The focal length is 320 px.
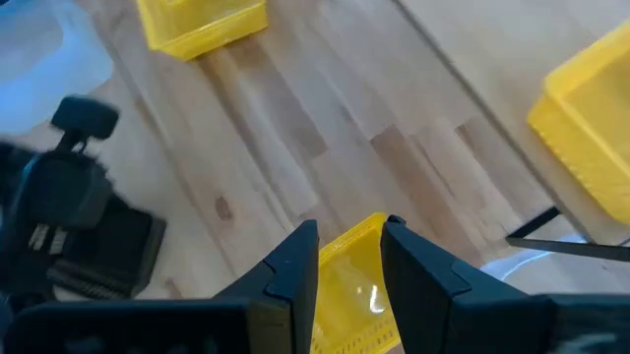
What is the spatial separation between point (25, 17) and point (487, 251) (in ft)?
2.344

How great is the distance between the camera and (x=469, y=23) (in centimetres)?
24.3

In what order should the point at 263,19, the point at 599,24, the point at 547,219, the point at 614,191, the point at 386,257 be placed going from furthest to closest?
the point at 263,19 → the point at 547,219 → the point at 599,24 → the point at 614,191 → the point at 386,257

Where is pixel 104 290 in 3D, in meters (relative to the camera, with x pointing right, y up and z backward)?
(-0.238, -0.124, -0.350)

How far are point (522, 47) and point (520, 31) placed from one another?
0.013 m

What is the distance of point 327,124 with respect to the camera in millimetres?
399

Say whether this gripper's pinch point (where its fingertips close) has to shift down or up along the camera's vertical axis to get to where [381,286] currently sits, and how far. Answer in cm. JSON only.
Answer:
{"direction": "down", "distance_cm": 10.5}

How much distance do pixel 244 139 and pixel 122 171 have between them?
0.565 feet

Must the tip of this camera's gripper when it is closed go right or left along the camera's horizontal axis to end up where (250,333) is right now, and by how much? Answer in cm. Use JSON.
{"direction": "left", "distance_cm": 1.8}

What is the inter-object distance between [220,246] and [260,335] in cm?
38.0

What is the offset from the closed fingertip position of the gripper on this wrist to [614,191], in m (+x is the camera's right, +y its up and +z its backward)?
(0.162, 0.011, -0.077)

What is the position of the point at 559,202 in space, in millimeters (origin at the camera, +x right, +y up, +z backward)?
(169, -17, -224)

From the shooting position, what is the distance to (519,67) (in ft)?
0.765

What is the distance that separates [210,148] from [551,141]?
359mm

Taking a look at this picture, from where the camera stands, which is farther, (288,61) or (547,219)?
(288,61)

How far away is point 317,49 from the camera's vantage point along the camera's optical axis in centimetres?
41.4

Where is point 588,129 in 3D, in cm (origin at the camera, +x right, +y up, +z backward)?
(14.4, 2.6, -17.1)

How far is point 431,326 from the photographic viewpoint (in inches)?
2.71

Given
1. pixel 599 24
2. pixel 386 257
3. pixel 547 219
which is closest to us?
pixel 386 257

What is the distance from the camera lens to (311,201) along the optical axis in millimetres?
388

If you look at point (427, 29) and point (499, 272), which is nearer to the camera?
point (427, 29)

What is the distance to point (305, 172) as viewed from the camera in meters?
0.394

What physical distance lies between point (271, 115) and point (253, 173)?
7.8cm

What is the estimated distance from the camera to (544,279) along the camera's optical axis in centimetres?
34.7

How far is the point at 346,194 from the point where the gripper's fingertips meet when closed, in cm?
27.6

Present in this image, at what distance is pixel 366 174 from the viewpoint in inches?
15.15

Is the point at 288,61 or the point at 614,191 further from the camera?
the point at 288,61
